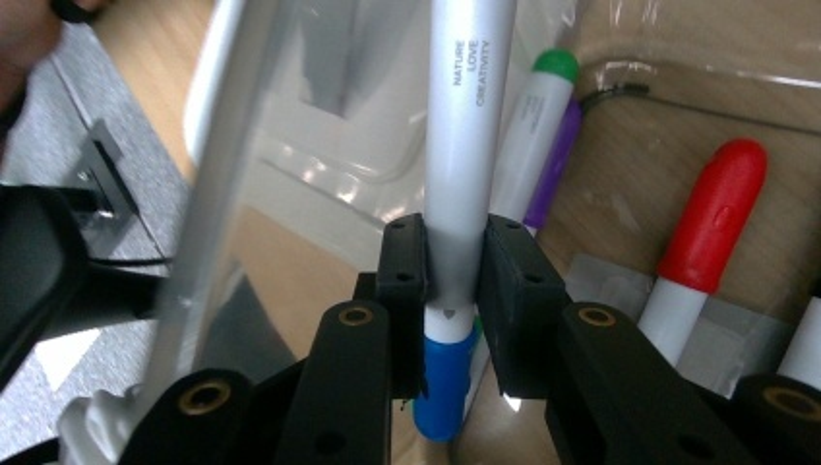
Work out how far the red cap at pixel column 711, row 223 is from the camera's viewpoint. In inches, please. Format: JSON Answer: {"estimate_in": 5.0}
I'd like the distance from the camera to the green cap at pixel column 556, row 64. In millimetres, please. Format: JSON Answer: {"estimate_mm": 131}
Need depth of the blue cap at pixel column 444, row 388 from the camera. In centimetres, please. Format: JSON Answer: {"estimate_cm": 12.0}
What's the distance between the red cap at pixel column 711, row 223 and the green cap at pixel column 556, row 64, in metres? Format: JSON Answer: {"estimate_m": 0.068}
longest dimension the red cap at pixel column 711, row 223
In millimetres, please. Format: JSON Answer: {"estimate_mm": 47}
